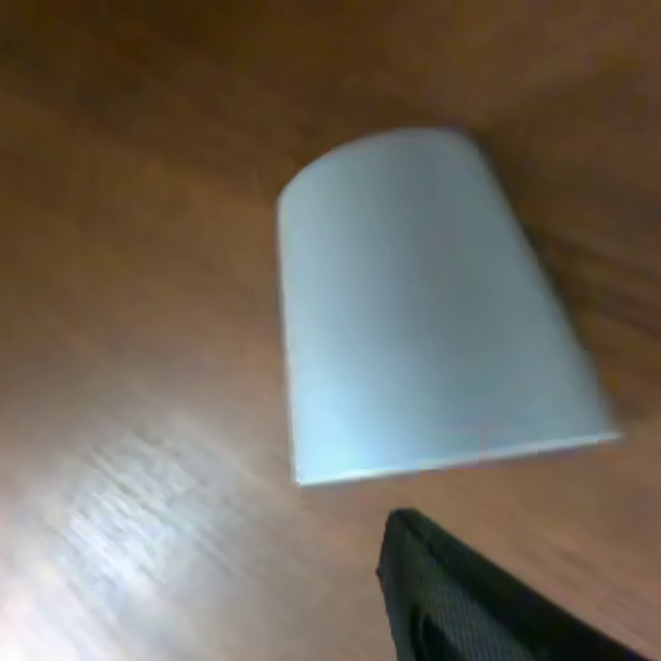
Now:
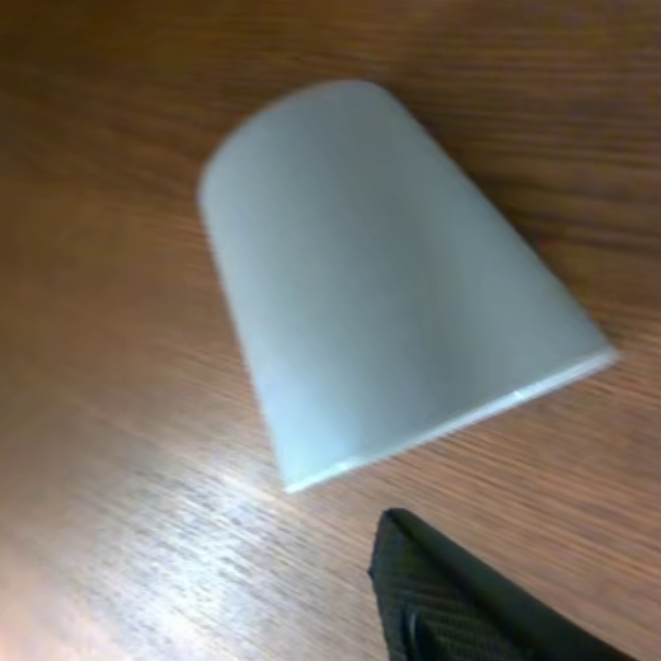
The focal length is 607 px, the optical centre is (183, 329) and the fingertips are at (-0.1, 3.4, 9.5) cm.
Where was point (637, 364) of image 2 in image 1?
[646, 440]
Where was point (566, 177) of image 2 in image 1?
[620, 257]
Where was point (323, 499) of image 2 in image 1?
[321, 498]
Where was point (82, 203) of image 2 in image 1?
[146, 166]
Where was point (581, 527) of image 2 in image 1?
[555, 570]
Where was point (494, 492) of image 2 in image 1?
[484, 524]
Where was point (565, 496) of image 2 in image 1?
[548, 541]
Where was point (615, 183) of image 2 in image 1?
out of view
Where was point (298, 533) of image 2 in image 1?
[285, 522]
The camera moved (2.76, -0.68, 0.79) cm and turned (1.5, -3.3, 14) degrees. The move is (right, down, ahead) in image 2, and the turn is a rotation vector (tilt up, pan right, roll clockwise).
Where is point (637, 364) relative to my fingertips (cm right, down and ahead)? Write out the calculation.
Same point in image 1: (646, 440)
Lens distortion: small
Without the rotation = (646, 440) rotated by (-1.5, 3.3, -14) degrees = (721, 336)
Parallax in x = 721 − 637 = 84 px
Pixels from centre = 721 − 183 = 538 px
Depth = (focal length × move right − pixels from centre × move ahead) / parallax = (607 × 2.76 − 538 × 0.79) / 84 = (1675.32 − 425.02) / 84 = 1250.3 / 84 = 14.9 cm
Right of the camera ≈ 11.3 cm
Down from the camera ≈ 0.9 cm
From the fingertips = (right, down, depth) − fingertips = (11.3, 0.9, 14.9) − (-0.1, 3.4, 9.5) = (11.4, -2.5, 5.4) cm
Between the fingers? no
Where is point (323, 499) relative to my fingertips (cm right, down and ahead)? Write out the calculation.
Same point in image 1: (321, 498)
Lens distortion: small
Without the rotation = (321, 498) rotated by (-1.5, 3.3, -14) degrees = (399, 474)
Parallax in x = 399 − 323 = 76 px
Pixels from centre = 399 − 183 = 216 px
Depth = (focal length × move right − pixels from centre × move ahead) / parallax = (607 × 2.76 − 216 × 0.79) / 76 = (1675.32 − 170.64) / 76 = 1504.68 / 76 = 19.8 cm
Right of the camera = (x − centre x) × depth / focal length = (323 − 183) × 19.8 / 607 = 4.6 cm
Down from the camera = (y − centre y) × depth / focal length = (499 − 329) × 19.8 / 607 = 5.5 cm
From the fingertips = (right, down, depth) − fingertips = (4.6, 5.5, 19.8) − (-0.1, 3.4, 9.5) = (4.7, 2.1, 10.3) cm
Between the fingers? no
